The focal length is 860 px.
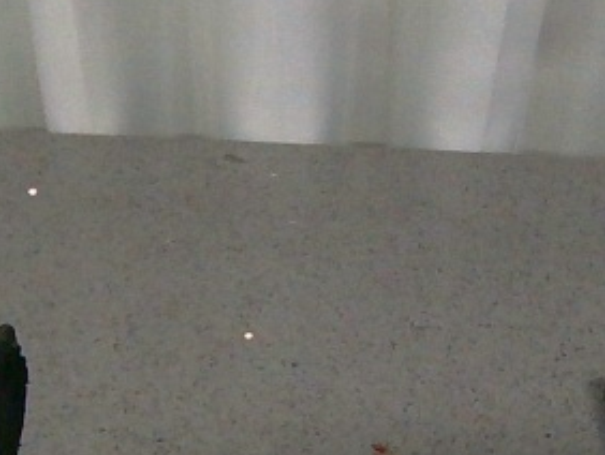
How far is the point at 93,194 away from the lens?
0.578 meters

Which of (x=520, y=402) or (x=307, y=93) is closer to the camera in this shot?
(x=520, y=402)

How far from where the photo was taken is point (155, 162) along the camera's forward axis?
617 millimetres

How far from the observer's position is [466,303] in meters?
0.497

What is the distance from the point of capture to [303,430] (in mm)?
411

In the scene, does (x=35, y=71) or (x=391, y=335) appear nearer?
(x=391, y=335)

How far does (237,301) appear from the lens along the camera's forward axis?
1.607ft

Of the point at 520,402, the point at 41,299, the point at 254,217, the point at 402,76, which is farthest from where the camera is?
the point at 402,76

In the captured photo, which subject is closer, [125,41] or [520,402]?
[520,402]

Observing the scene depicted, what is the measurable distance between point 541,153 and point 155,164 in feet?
0.961

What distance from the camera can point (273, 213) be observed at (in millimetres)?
566

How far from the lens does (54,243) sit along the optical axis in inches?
20.80

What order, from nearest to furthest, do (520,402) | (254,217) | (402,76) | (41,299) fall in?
(520,402) < (41,299) < (254,217) < (402,76)

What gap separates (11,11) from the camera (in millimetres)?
604

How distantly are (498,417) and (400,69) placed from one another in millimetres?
284

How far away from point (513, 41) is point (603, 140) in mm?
127

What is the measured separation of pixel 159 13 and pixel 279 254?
199 mm

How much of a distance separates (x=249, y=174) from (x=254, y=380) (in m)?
0.205

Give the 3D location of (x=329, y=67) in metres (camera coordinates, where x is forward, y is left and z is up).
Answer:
(0.610, -0.019, 0.115)

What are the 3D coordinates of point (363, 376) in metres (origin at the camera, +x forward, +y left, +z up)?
(0.443, -0.031, -0.076)

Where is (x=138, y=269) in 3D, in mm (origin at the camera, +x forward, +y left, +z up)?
(511, 98, -24)

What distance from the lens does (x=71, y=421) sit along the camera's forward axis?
0.410 metres

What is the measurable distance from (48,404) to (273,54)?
11.40 inches
